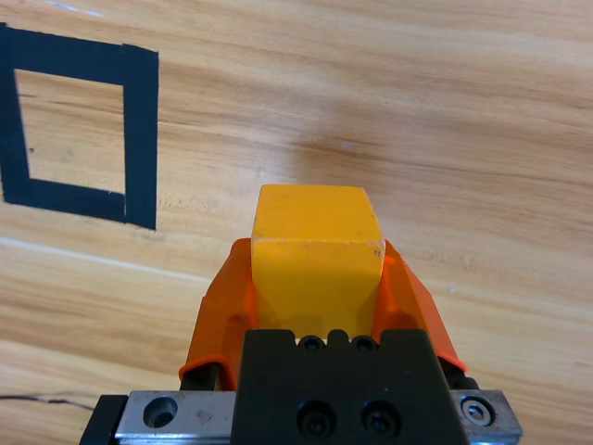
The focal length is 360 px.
Relative to the camera, the surface at <553, 41> sits at a depth of 16.6 cm.
By my estimate, the surface at <211, 220> is 22.0 cm from the camera.
The vector from the surface at <211, 220> to the surface at <553, 41> has a length of 19.6 cm.
Of the surface at <195, 286> and the surface at <119, 30>, the more remote from the camera is the surface at <195, 286>.
Of the surface at <115, 282> and the surface at <61, 23>, the lower depth value goes to the surface at <61, 23>.
A straight line from the surface at <119, 30> to the surface at <61, 23> would be 3.1 cm long.
Looking through the camera, the surface at <560, 260> is about 20.6 cm away.
